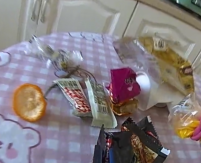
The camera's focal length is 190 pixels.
Query: How far back from the lens is the dried orange slice at (29, 102) (mm)? Answer in JSON.
Result: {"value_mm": 197}
Query: delta depth the spot at pixel (78, 63) vs the magenta foil wrapper at (125, 82) (mm)? Answer in JSON.
Result: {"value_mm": 79}
Query: Where along the depth axis is the spot at pixel (43, 8), counting from the camera (mm)? Answer in JSON.
Result: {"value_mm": 810}
Query: The spot at pixel (118, 25) and the spot at pixel (197, 79): which of them is farther from the lens? Answer in JSON.
Result: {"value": "spot at pixel (118, 25)"}
Query: Depth estimate for the spot at pixel (174, 78), please. Answer in mm. Answer in JSON.
Result: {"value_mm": 237}
Query: what is distance of the spot at pixel (169, 33) to the camera
Answer in mm. Answer in JSON.
Result: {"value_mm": 854}
Query: The spot at pixel (30, 1) is how far from the camera (mm)? Answer in JSON.
Result: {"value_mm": 790}
